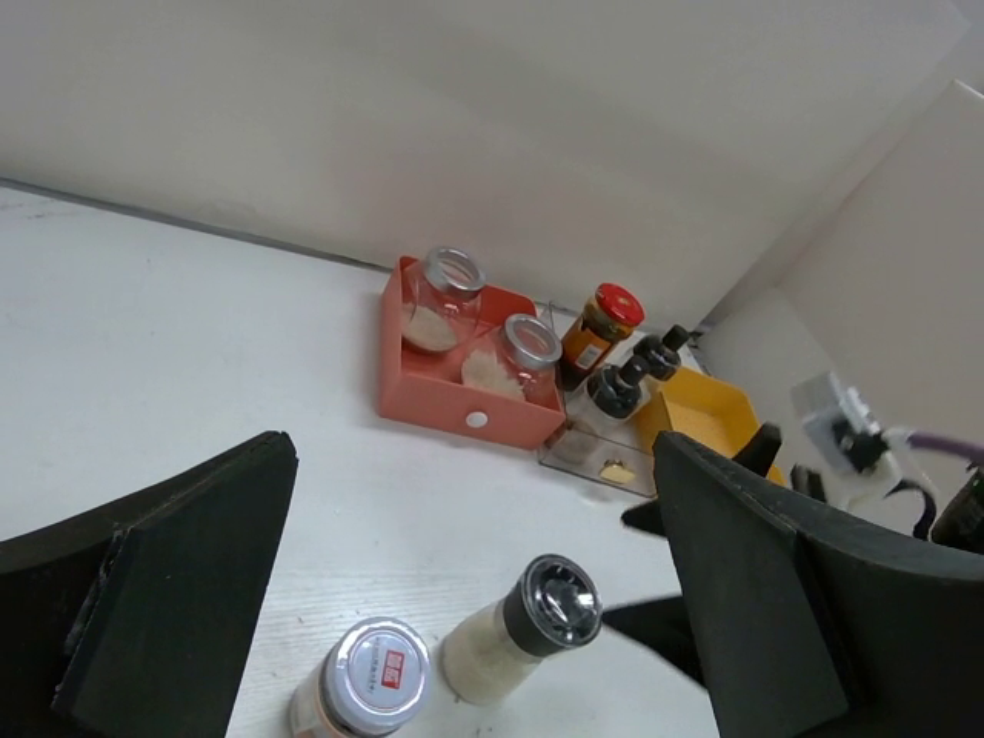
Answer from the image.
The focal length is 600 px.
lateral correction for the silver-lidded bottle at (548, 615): right
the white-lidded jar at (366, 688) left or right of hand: left
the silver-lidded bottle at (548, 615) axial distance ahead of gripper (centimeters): 4
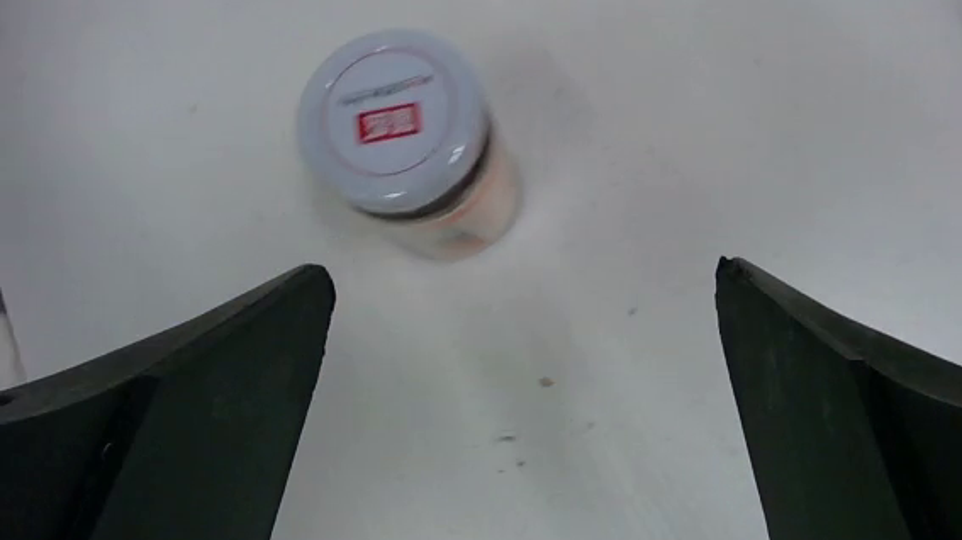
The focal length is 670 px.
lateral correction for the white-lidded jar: left
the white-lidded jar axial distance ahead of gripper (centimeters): 7
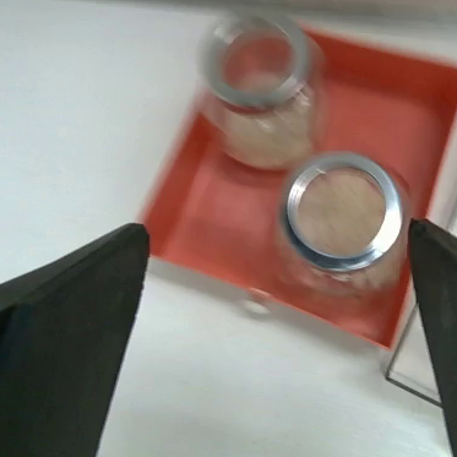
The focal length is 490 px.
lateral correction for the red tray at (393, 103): right
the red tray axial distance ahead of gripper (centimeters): 21
